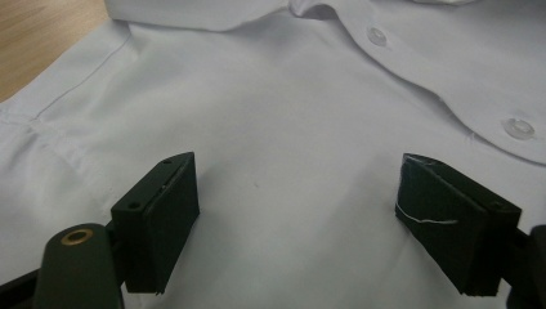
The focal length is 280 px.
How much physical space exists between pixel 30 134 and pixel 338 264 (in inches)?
5.08

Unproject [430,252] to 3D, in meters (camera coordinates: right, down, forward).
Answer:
(0.043, 0.027, 0.075)

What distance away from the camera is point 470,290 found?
6.5 centimetres

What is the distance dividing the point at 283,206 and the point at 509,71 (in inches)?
5.00

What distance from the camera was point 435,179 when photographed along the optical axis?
0.072 meters

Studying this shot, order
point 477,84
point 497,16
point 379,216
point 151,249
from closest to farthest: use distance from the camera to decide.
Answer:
1. point 151,249
2. point 379,216
3. point 477,84
4. point 497,16

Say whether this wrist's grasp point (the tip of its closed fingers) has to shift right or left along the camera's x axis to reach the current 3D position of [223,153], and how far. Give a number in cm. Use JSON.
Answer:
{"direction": "left", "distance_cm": 2.9}

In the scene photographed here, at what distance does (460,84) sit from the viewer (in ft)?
0.406

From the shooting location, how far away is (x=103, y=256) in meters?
0.054

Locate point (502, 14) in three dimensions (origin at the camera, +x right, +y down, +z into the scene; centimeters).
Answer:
(12.6, -7.7, 15.2)

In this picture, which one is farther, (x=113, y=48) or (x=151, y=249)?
(x=113, y=48)

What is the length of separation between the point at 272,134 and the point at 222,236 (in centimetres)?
4.6

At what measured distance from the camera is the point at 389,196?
0.098 metres

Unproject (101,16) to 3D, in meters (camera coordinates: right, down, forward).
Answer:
(-0.099, -0.080, 0.160)

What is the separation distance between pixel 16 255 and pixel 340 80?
131 millimetres

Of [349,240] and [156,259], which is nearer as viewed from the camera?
[156,259]

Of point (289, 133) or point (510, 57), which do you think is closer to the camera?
point (289, 133)

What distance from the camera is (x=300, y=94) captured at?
122 mm

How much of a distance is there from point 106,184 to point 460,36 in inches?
6.90

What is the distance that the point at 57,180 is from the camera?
0.300 feet

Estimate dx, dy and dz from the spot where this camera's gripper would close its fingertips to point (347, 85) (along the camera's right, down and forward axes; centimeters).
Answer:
(2.3, -3.8, 1.1)

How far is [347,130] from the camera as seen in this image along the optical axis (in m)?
0.115

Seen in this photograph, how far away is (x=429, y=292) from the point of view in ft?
0.254

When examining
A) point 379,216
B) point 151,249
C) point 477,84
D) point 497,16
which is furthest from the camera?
point 497,16

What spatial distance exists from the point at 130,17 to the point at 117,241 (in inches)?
4.83

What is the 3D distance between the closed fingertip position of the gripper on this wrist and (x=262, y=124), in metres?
0.025

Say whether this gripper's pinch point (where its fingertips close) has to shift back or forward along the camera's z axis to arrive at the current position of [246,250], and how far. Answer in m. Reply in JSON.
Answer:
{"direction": "back", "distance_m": 0.029}
